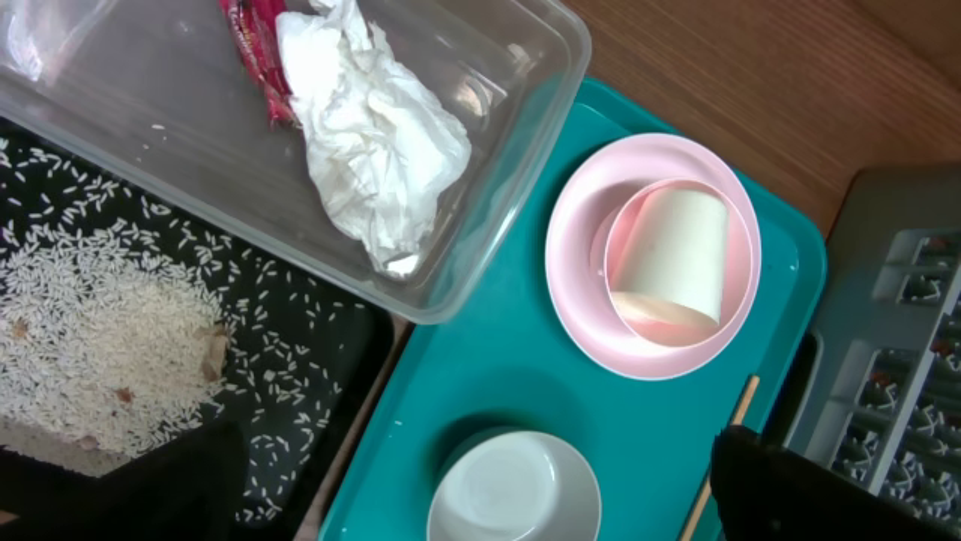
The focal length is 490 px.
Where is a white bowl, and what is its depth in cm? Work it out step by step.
Position in the image: (518, 493)
Endpoints: (440, 486), (596, 486)
Span in the image = 596 - 440 = 156 px
True span ≈ 11.3 cm
Distance from the camera = focal length · true span / span in the image = 490 · 11.3 / 156 = 35.5 cm
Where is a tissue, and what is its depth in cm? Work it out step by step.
Position in the image: (388, 145)
Endpoints: (278, 33), (434, 217)
Span in the image = √((434 - 278)² + (217 - 33)²) = 241 px
True span ≈ 13.9 cm
Distance from the camera = focal length · true span / span in the image = 490 · 13.9 / 241 = 28.3 cm
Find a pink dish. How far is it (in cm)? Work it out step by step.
Position in the image: (646, 158)
Endpoints: (653, 134), (653, 379)
Span in the image = 379 - 134 = 245 px
True span ≈ 18.8 cm
Distance from the camera = focal length · true span / span in the image = 490 · 18.8 / 245 = 37.6 cm
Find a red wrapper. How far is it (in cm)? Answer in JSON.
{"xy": [262, 36], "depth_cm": 27.6}
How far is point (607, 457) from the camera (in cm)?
38.7
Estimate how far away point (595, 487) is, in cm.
34.9
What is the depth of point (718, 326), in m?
0.355
